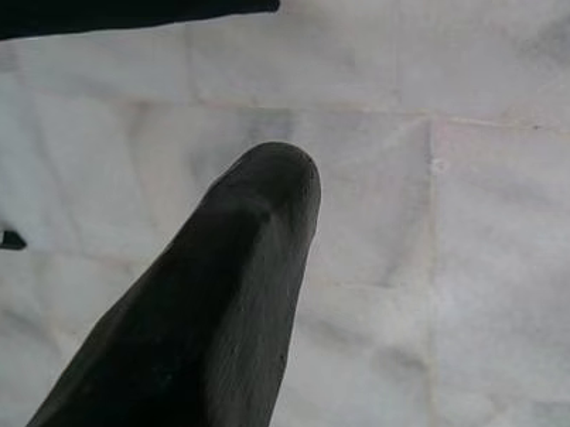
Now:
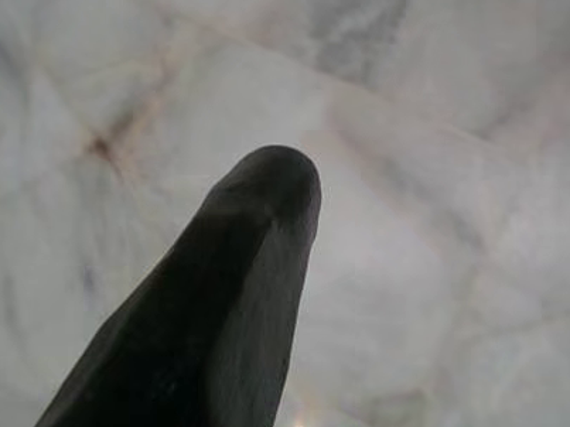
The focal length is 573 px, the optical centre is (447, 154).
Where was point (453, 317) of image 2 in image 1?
[428, 426]
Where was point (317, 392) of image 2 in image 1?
out of view
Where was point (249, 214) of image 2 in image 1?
on the gripper
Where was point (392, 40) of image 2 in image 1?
hidden
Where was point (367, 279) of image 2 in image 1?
[351, 415]
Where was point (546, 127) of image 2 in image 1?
[429, 264]
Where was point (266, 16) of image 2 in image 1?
hidden
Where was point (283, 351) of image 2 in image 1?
on the gripper
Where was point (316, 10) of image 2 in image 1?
hidden
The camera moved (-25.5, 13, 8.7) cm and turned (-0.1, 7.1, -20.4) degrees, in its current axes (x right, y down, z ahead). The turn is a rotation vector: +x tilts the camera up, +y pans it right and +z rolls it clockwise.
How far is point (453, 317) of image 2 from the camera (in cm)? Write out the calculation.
Same point in image 1: (428, 426)
Lens distortion: small
Corrected for the turn = (428, 426) rotated by (0.1, -7.1, 20.4) degrees = (262, 394)
Parallax in x = 262 - 453 = -191 px
Pixels from centre = 262 - 447 = -185 px
Depth = (focal length · move right - pixels from centre · move ahead) / parallax = (573 · (-25.5) - (-185) · 8.7) / (-191) = (-14611.5 - (-1609.5)) / (-191) = -13002 / (-191) = 68.1 cm
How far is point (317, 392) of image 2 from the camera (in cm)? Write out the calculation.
Same point in image 1: out of view, so can't triangulate
Depth by eye ≈ 73.9 cm
